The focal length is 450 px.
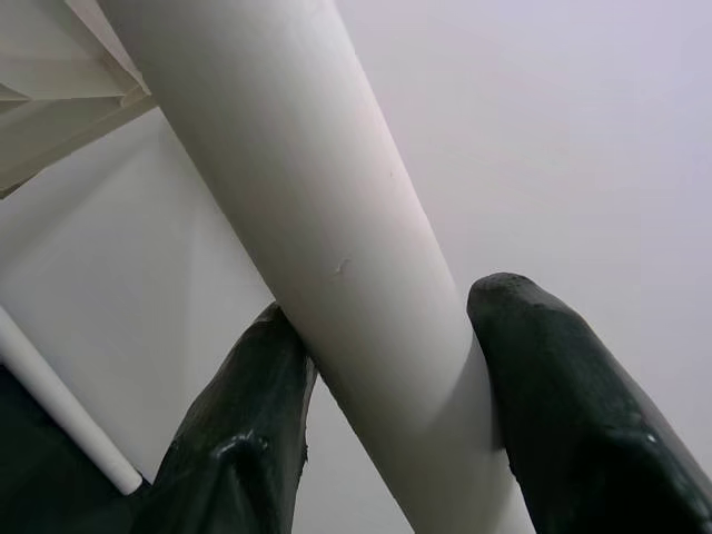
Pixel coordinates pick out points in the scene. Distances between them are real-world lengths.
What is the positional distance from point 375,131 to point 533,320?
3.8 centimetres

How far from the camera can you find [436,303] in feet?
0.244

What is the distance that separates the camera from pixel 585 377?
0.059 m

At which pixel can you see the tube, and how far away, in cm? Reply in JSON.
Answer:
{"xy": [335, 223], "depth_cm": 6.7}

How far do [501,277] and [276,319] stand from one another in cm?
4.2

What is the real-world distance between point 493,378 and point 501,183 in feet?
1.432

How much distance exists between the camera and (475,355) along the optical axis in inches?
2.98

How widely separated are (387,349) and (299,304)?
16mm

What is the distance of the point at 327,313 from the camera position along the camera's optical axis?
0.231 ft

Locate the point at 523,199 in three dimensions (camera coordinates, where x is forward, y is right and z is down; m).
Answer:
(0.478, 0.178, -0.065)

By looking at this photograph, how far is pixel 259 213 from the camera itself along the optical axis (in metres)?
0.066

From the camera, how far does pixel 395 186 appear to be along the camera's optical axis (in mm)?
72

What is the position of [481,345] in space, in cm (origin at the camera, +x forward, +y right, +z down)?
(7.7, 2.1, 1.5)

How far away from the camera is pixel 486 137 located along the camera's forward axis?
469 millimetres

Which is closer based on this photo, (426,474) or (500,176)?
(426,474)

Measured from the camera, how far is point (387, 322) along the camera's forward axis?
0.233 ft
